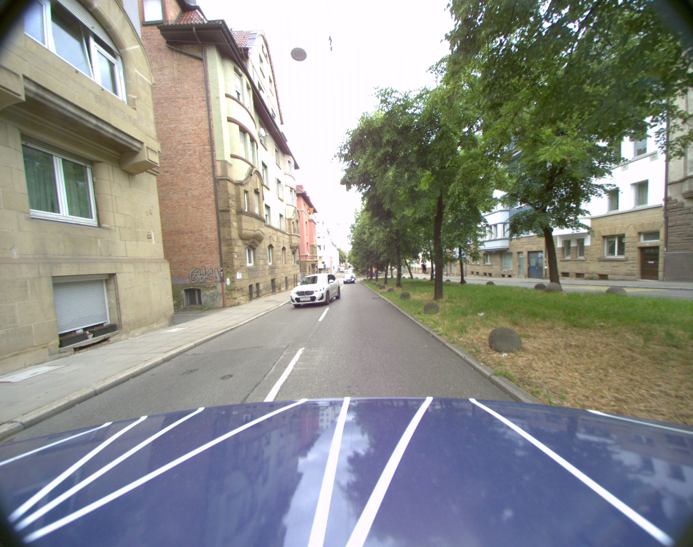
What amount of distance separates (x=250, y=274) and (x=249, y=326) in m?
7.06

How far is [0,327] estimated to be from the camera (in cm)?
445

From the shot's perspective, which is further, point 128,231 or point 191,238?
point 191,238

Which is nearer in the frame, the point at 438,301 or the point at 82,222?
the point at 82,222

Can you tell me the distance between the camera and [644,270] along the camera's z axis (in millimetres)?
15531

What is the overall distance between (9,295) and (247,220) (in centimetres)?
1047

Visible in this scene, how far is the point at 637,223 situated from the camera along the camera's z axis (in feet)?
51.2

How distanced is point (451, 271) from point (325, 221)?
34000 millimetres

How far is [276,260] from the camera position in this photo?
20944mm

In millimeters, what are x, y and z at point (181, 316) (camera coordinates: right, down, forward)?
(-8498, 2078, 12459)

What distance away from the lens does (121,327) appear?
6.80m

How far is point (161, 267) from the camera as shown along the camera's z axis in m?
8.32

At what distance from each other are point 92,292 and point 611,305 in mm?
13828

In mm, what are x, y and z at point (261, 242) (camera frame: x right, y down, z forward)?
(-6157, -2362, 17329)

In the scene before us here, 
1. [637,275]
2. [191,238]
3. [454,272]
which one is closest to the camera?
[191,238]

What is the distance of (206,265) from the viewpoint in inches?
529

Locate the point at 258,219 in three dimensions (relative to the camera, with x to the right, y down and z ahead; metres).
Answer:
(-5.72, -3.63, 15.58)

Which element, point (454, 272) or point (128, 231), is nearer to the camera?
point (128, 231)

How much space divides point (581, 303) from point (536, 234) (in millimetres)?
5354

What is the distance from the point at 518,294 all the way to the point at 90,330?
14466 mm

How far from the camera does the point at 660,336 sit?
4197 millimetres

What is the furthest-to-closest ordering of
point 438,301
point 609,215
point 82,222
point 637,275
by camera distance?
point 609,215 > point 637,275 > point 438,301 > point 82,222

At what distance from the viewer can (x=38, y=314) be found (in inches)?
197
